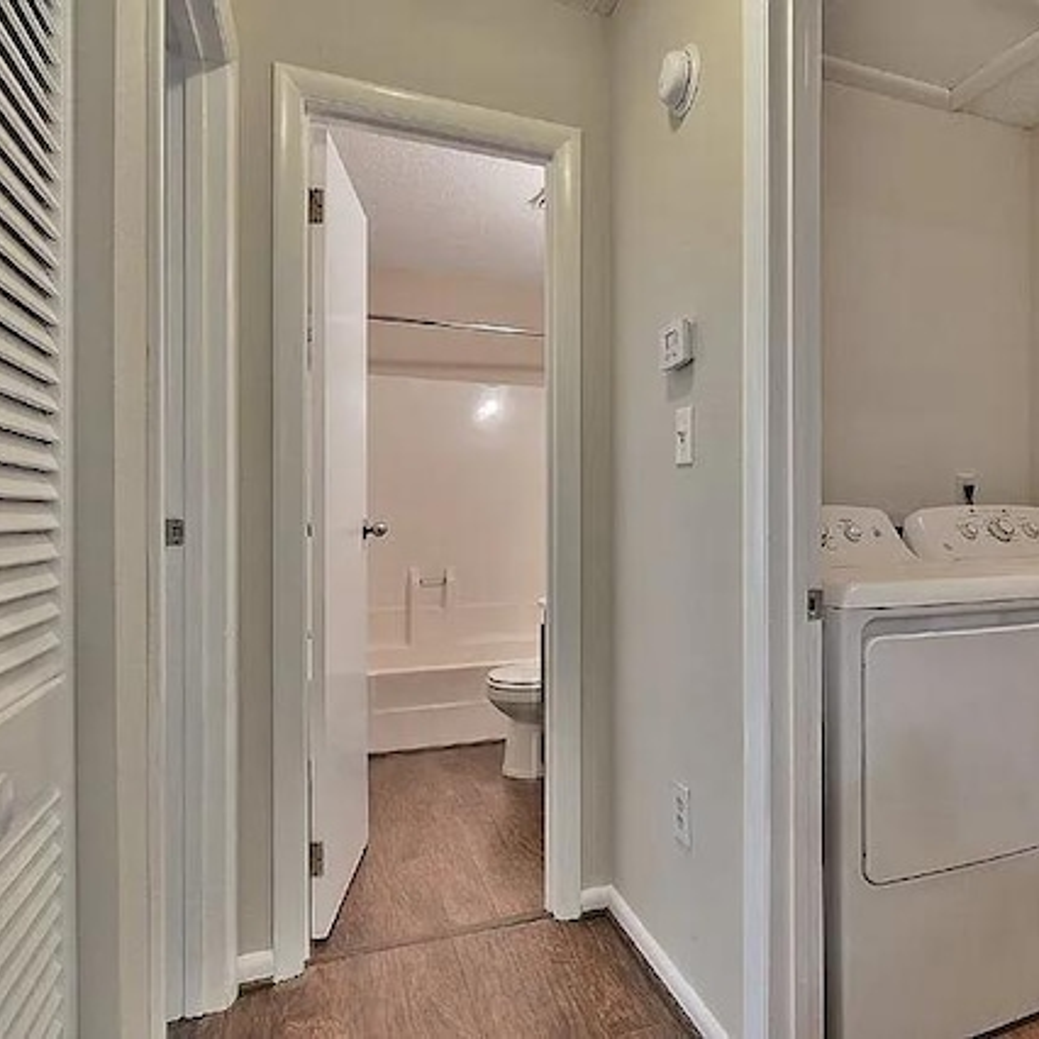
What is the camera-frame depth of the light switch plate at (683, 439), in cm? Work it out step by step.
Opposite edges: (683, 406), (683, 466)
True span parallel to the image plane ≈ 12.8 cm
Span in the image = 466 - 406 = 60 px
Focal length ≈ 770 px
Depth = focal length × true span / span in the image = 770 × 12.8 / 60 = 164.3 cm
